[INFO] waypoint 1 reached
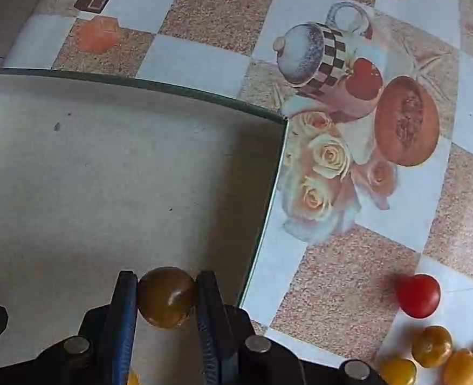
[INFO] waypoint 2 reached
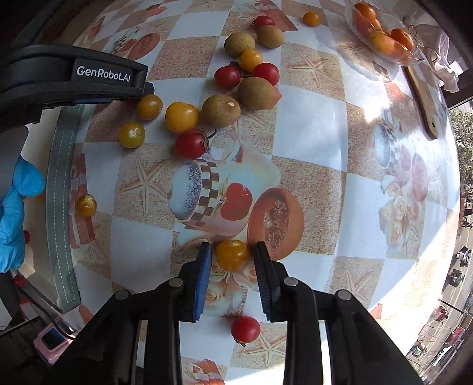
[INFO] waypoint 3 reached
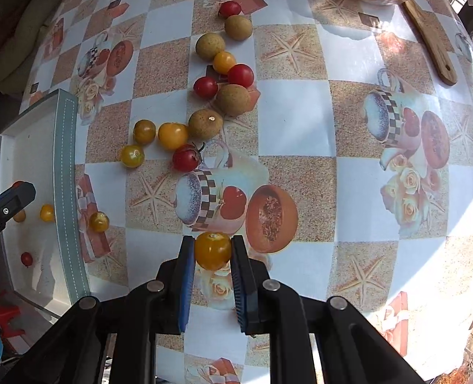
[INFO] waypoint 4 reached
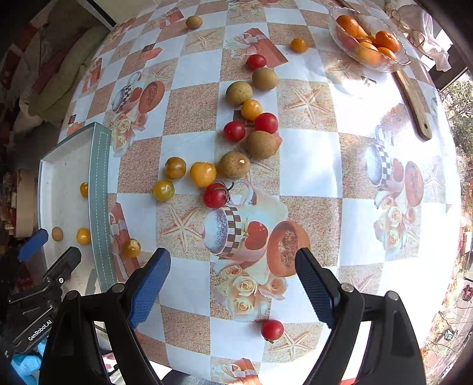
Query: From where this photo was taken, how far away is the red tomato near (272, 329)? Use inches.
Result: 5.6 inches
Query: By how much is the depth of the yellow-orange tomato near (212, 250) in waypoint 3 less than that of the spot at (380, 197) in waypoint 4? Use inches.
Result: 1.1 inches
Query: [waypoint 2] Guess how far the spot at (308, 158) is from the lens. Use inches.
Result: 4.9 inches
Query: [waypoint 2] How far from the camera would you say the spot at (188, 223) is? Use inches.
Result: 5.2 inches
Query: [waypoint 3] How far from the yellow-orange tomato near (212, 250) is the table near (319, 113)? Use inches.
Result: 5.2 inches
